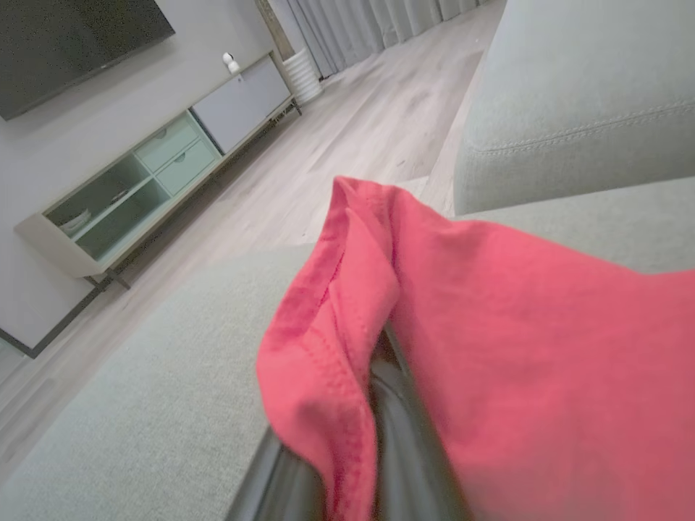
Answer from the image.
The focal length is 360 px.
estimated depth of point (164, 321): 1.3 feet
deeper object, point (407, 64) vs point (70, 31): point (407, 64)
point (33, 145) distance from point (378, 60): 8.5 feet
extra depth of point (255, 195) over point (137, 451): 5.6 feet
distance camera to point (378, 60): 10.5 feet
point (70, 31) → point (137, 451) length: 8.2 feet
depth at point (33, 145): 5.9 feet
